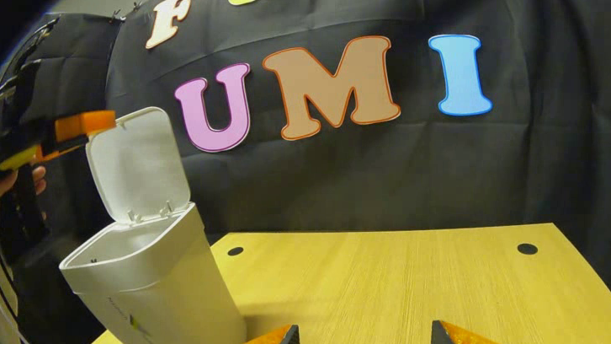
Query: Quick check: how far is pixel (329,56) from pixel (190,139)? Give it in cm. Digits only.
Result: 55
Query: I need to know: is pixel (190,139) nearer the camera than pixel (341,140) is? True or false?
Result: False.
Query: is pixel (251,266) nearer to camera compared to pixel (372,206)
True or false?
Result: True.
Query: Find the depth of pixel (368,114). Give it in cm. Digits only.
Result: 74
